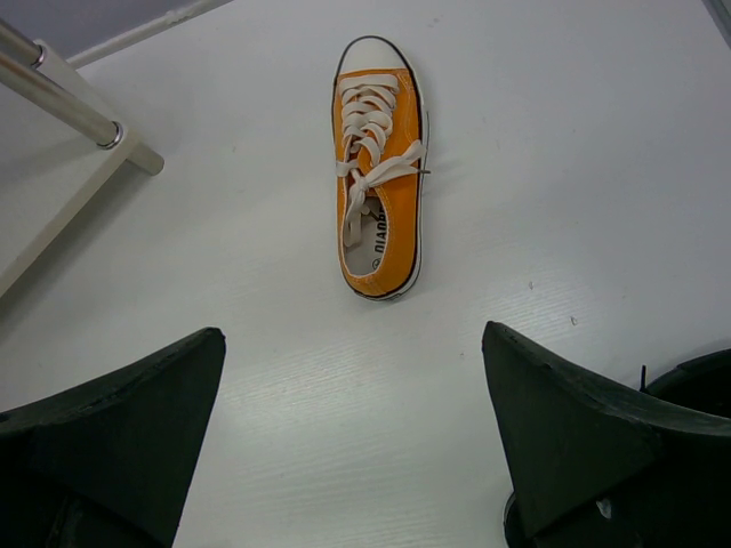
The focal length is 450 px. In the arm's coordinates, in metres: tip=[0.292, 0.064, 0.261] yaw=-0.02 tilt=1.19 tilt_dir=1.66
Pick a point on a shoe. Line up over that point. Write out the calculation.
Shoe: pixel (379, 114)
Where the gripper would land: (436, 382)
Gap right in the picture ≈ -0.027 m
Gap up in the picture ≈ 0.211 m
Picture right, in the arm's axes = (cos(yaw), sin(yaw)) = (cos(-0.02), sin(-0.02)) = (1.000, -0.020)
Picture up, in the arm's axes = (-sin(yaw), cos(yaw)) = (0.020, 1.000)
Move = gap right * picture right + gap up * picture up = -0.027 * (1.000, -0.020) + 0.211 * (0.020, 1.000) = (-0.023, 0.212) m
New position = tip + move = (0.292, 0.064) + (-0.023, 0.212) = (0.269, 0.276) m
Length of the move = sqrt((-0.023)^2 + 0.212^2) = 0.213 m
Lined up before moving (within 0.02 m)? 0.213 >= 0.02, so no
